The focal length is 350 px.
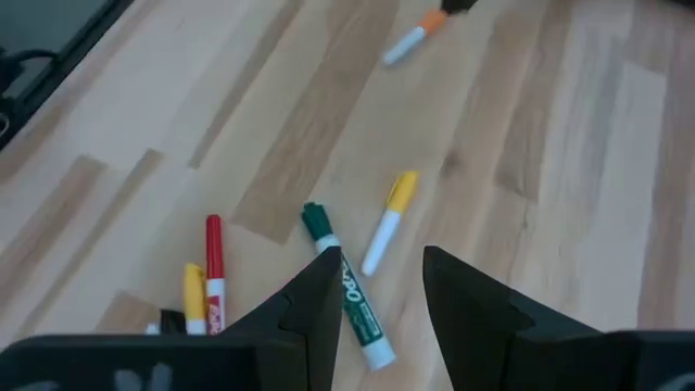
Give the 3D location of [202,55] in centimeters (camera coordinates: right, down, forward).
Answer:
(-13.0, -12.7, 31.3)

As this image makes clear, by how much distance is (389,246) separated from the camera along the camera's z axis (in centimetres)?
26.7

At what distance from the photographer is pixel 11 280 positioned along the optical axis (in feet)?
0.79

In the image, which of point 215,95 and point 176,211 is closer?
point 176,211

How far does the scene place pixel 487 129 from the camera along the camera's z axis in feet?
1.01

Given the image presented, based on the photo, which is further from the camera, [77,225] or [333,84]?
[333,84]

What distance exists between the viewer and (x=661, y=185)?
301 millimetres

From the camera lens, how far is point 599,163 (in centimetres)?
30.4

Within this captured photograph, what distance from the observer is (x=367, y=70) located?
32.0 cm

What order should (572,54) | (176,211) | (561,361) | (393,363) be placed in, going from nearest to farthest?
(561,361)
(393,363)
(176,211)
(572,54)

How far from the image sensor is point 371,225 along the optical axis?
272 mm

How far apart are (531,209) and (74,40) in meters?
0.42

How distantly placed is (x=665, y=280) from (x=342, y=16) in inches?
13.97

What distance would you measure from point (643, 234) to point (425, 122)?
200 millimetres

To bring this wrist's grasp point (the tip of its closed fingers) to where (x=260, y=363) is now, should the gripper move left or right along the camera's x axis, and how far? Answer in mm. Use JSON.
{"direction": "left", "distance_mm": 20}

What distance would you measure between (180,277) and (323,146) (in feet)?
0.48

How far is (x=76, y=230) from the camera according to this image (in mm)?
255

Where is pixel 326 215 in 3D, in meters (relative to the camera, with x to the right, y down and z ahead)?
(-0.016, 0.013, 0.260)

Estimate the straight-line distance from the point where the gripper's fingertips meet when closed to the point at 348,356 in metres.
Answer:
0.16

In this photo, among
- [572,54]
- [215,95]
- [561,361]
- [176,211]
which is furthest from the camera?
[572,54]

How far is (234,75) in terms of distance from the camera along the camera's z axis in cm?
30.8

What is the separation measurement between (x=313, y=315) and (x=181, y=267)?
0.22 metres

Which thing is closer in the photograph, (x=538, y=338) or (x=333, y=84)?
(x=538, y=338)

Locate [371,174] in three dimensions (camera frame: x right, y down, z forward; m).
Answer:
(0.019, -0.019, 0.286)

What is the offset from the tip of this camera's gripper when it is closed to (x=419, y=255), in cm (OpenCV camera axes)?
(4.3, 2.5, 15.7)

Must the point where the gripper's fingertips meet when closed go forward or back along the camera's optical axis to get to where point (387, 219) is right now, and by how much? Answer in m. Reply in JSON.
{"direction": "forward", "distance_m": 0.157}

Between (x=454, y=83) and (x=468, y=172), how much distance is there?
3.49 inches
